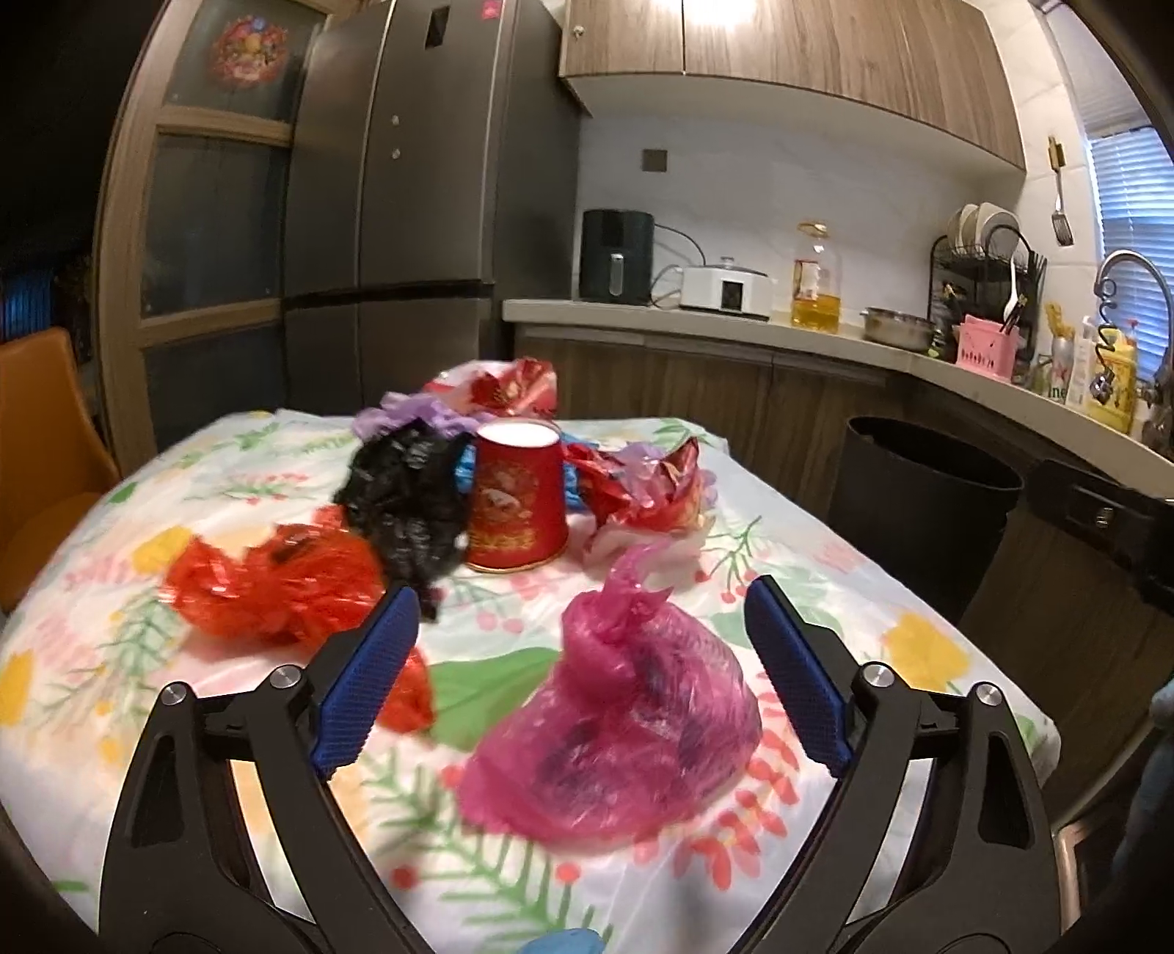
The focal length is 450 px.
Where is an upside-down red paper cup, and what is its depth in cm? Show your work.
Position in the image: (516, 507)
Edge pixels: (472, 493), (565, 499)
Apparent span = √((565 − 472)² + (499 − 493)²) = 93 px
Actual span ≈ 5.9 cm
Distance = focal length × actual span ÷ apparent span = 450 × 5.9 ÷ 93 = 28.5 cm
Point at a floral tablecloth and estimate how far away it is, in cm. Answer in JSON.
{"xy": [910, 646], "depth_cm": 21.1}
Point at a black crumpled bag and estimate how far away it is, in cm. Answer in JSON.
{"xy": [408, 507], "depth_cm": 24.1}
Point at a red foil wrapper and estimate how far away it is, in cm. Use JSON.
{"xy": [646, 489], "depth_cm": 25.7}
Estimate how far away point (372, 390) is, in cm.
106.2
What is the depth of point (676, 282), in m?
1.28
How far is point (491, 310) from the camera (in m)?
0.98
